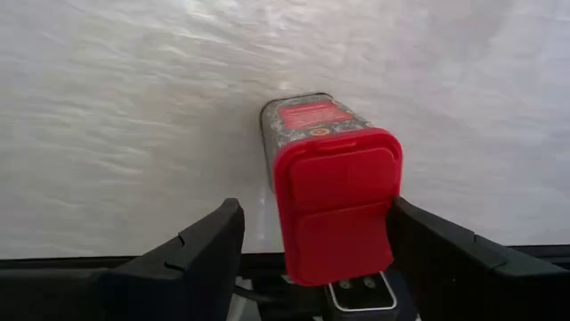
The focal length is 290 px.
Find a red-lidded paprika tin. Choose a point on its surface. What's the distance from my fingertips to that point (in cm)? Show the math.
Where the fingertips would meet: at (314, 213), depth ≈ 11.0 cm
Red-lidded paprika tin: at (334, 196), depth ≈ 10.1 cm
Forward = object depth - fingertip depth = 10.1 - 11.0 = -0.9 cm
Right of the fingertips ≈ 0.6 cm
Down from the fingertips ≈ -0.7 cm
Total distance = √(forward² + right² + down²) = √((-0.9)² + 0.6² + (-0.7)²) = 1.3 cm
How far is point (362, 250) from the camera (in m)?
0.110
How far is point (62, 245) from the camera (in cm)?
18.9
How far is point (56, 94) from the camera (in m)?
0.150
